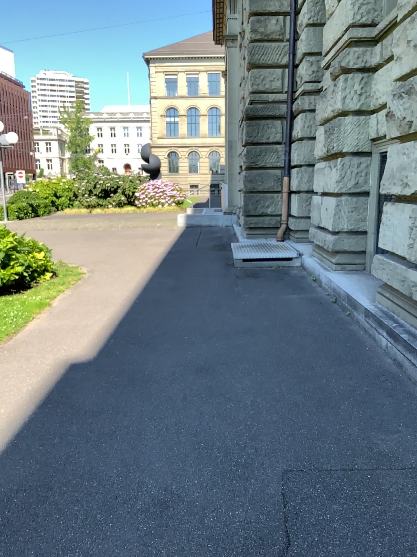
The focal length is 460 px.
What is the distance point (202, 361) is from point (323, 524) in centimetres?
190

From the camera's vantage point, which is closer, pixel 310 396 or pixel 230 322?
pixel 310 396

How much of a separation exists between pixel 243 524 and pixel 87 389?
5.51ft

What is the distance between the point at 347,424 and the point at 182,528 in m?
1.26

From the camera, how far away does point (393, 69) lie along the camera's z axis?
13.7 ft

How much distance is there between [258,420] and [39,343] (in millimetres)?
2315

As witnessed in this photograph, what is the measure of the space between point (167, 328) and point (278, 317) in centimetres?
115

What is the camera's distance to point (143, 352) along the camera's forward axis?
403 cm

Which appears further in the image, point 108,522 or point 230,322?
point 230,322

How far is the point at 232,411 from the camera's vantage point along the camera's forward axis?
3.01 metres

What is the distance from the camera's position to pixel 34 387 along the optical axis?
11.1ft

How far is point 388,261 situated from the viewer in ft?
14.3

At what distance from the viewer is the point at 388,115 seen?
422cm

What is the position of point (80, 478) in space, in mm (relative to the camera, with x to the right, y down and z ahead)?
(-646, 1045, 2359)

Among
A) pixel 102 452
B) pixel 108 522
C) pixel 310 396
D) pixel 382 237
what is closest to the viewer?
pixel 108 522

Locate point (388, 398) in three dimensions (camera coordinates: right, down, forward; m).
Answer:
(1.21, 0.84, 3.12)

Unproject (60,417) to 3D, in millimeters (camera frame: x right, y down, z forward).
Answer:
(-934, 923, 2957)

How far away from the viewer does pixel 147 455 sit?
101 inches

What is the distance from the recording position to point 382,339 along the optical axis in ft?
13.4

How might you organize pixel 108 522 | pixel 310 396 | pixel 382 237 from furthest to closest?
pixel 382 237, pixel 310 396, pixel 108 522

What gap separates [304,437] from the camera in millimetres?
2693

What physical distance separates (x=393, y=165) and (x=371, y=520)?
10.3 ft

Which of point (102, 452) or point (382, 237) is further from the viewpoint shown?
point (382, 237)
